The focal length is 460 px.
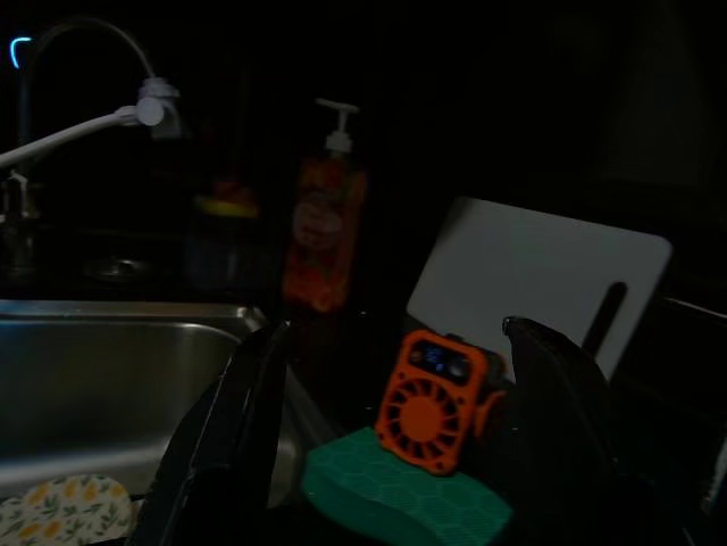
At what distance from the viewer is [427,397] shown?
0.303 meters

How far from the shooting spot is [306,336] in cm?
55.4

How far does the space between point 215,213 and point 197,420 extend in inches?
22.97

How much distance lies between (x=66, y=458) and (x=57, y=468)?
12 millimetres

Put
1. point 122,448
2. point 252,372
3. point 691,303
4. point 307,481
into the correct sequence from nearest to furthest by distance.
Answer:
point 252,372 → point 307,481 → point 691,303 → point 122,448

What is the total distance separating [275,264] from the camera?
26.81 inches

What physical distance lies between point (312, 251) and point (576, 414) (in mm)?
550

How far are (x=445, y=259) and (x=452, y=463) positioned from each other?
403mm

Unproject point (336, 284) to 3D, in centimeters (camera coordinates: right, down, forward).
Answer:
(-4.2, 3.4, 62.1)

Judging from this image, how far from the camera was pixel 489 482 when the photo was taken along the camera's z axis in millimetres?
322

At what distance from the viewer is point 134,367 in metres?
0.566

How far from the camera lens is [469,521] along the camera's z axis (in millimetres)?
256

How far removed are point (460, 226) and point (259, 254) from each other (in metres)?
0.295

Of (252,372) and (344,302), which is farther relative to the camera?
(344,302)

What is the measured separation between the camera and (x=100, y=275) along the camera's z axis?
0.593 metres

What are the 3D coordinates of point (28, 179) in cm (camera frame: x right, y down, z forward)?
(-40.0, -9.4, 53.3)

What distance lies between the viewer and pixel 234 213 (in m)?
0.626

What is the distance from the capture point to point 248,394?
0.251 feet

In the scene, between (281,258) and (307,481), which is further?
(281,258)

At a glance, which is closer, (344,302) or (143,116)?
(143,116)

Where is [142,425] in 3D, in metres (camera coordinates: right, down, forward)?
(-0.291, 0.215, 0.581)

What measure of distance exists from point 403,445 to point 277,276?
0.426 metres

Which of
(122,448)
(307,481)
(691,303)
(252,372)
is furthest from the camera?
(122,448)
